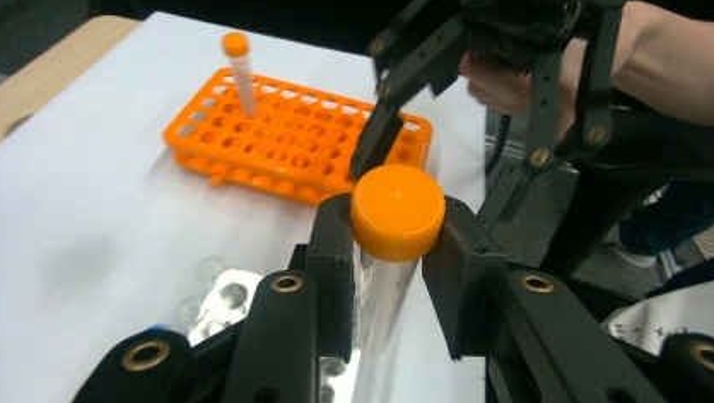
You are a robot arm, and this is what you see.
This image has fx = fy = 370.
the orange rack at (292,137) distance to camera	36 cm
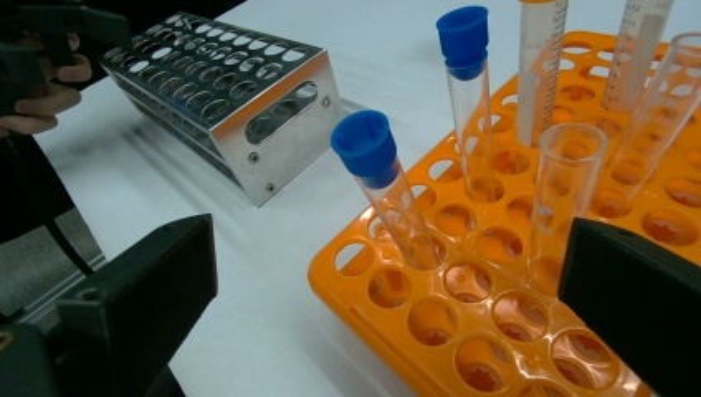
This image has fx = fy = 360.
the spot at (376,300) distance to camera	15 cm
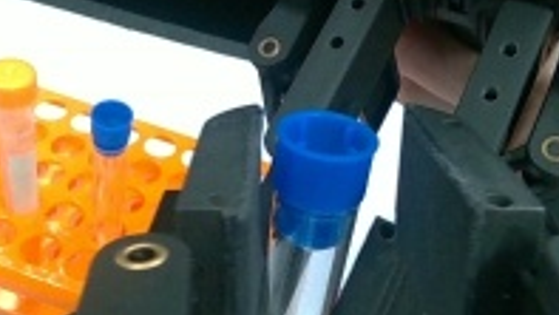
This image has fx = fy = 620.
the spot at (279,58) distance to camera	14 cm
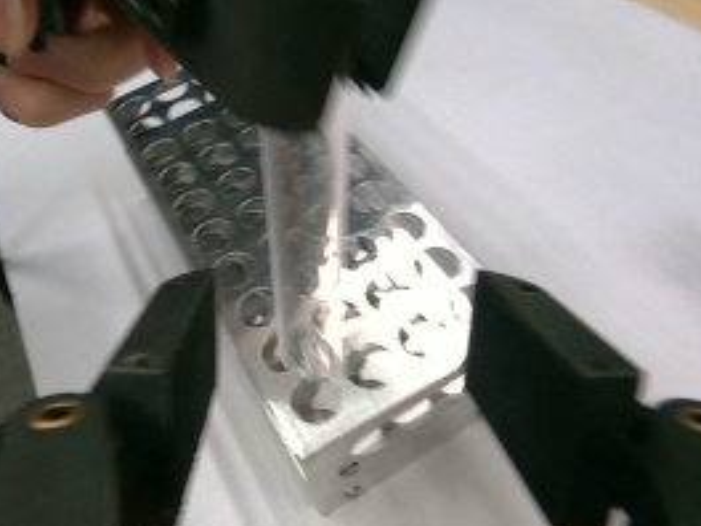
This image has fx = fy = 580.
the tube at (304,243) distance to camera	11 cm
